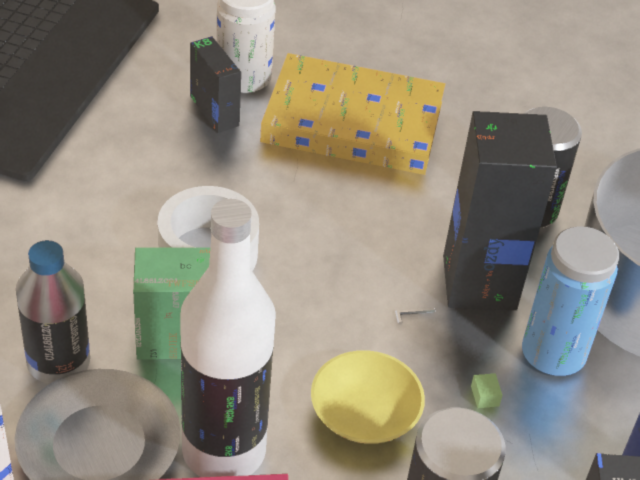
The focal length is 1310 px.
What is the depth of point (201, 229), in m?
1.366
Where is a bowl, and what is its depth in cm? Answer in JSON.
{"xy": [367, 396], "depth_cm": 122.6}
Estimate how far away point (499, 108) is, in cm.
153.6
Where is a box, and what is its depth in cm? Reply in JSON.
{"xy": [498, 209], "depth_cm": 121.3}
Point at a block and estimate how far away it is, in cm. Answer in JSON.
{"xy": [486, 390], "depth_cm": 122.4}
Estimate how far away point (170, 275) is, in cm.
118.6
